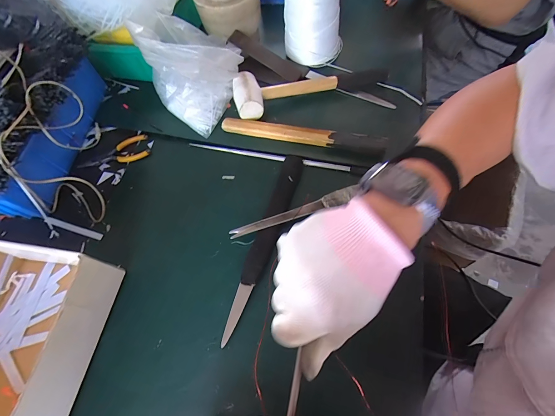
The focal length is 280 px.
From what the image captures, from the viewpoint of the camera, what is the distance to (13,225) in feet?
1.429

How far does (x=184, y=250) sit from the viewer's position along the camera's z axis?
0.389m

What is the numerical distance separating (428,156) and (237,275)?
25.6 centimetres

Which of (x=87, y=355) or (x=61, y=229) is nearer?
(x=87, y=355)

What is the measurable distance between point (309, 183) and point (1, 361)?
456mm

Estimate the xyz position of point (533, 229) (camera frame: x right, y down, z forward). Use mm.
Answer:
(1057, 89, 1152)

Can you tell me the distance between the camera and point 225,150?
454mm

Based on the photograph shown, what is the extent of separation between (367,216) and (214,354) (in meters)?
0.247

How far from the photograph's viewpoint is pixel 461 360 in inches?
14.60

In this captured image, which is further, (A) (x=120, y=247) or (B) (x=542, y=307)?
(A) (x=120, y=247)

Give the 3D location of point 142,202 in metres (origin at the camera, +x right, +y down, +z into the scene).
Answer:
(-0.208, -0.008, 0.432)

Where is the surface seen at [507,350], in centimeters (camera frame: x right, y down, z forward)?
(21.1, 13.1, 25.6)

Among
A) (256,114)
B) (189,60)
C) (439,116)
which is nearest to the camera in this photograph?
(439,116)

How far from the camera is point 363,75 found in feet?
1.571

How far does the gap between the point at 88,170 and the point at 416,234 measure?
49.8 cm

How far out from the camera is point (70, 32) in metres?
0.422

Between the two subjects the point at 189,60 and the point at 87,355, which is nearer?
the point at 87,355

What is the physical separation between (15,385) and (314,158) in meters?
0.475

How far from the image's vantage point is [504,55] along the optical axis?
782 mm

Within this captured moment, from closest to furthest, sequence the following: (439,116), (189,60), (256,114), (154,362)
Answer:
1. (439,116)
2. (154,362)
3. (189,60)
4. (256,114)

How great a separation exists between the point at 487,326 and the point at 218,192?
1.476 ft

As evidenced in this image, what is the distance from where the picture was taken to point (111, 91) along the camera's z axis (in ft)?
1.775

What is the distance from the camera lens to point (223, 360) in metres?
0.326
